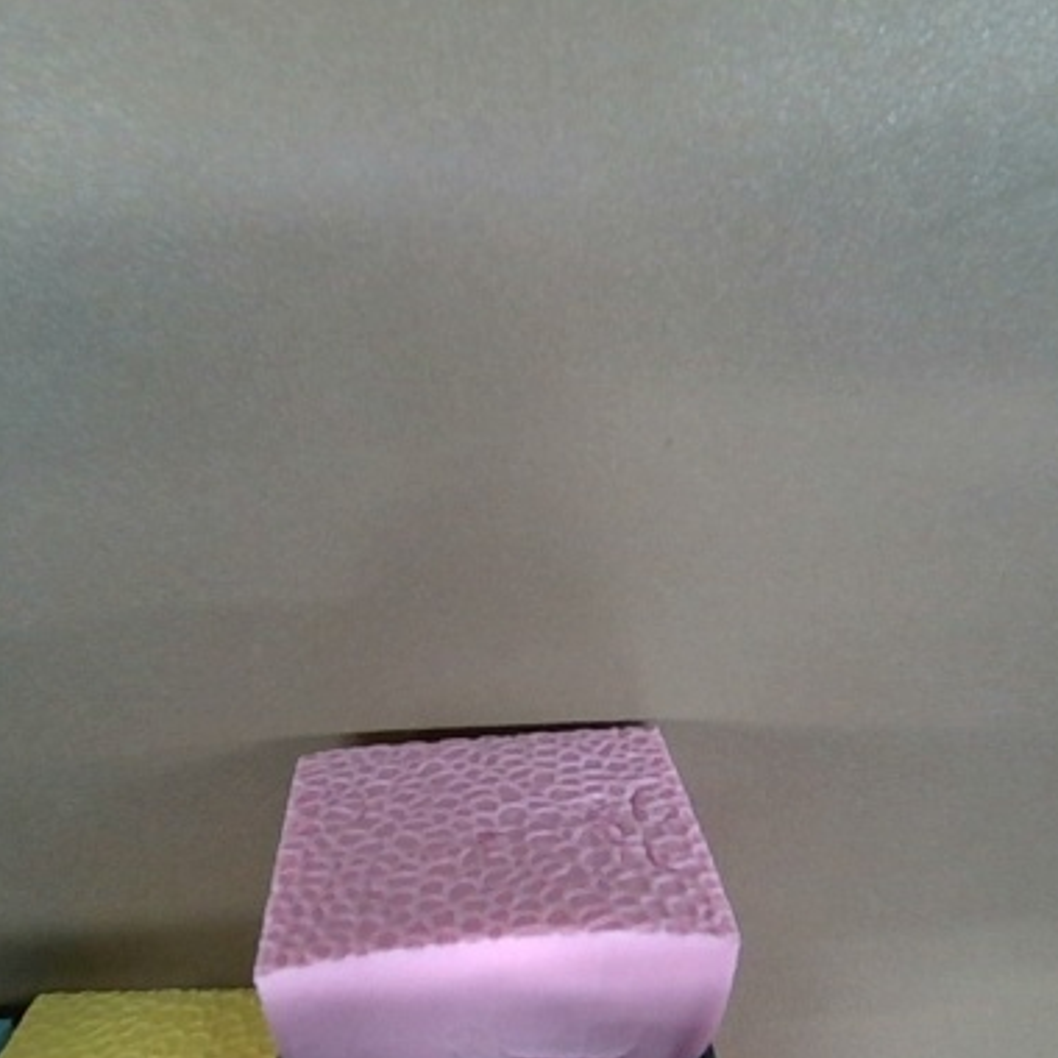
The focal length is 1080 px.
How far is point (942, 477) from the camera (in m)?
0.170
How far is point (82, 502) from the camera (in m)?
0.169
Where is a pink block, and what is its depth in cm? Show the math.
Location: (499, 936)
Edge pixels: (283, 1048), (723, 1006)
Apparent span = sqrt((723 - 283)**2 + (1048 - 1006)**2) = 442 px
True span ~ 5.3 cm
Depth = focal length * true span / apparent span = 1080 * 5.3 / 442 = 13.0 cm
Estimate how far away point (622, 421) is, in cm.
16.5
